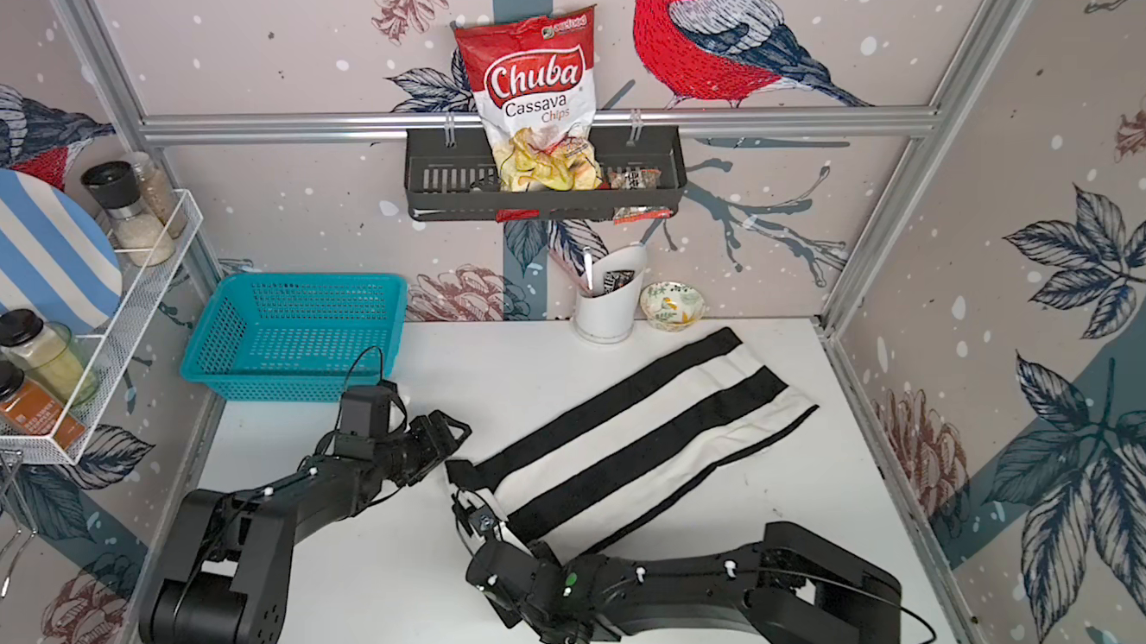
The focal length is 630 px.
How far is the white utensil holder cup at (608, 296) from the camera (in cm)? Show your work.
Physical size ~ 18.3 cm
Edge pixels: (599, 344), (618, 247)
Size in pixels = sqrt((618 - 599)**2 + (344 - 247)**2) = 99 px
Depth = focal length * physical size / size in pixels = 630 * 18.3 / 99 = 116.5 cm
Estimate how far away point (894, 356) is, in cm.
110.0
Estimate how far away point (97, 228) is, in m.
0.815
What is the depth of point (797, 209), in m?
1.128
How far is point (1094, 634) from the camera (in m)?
0.736
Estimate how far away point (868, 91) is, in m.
0.938
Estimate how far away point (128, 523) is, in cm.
95.4
